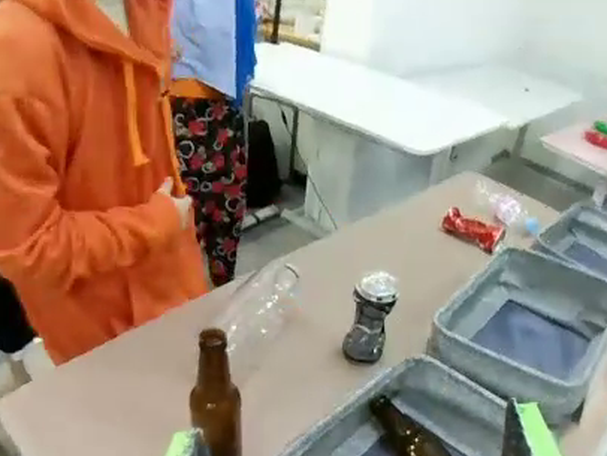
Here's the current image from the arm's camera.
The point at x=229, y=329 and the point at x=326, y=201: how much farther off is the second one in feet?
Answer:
6.2 ft
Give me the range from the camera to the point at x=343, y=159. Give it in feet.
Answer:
8.0 ft
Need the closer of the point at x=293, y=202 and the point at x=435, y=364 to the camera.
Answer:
the point at x=435, y=364
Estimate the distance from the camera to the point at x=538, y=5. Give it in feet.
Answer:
11.1 ft
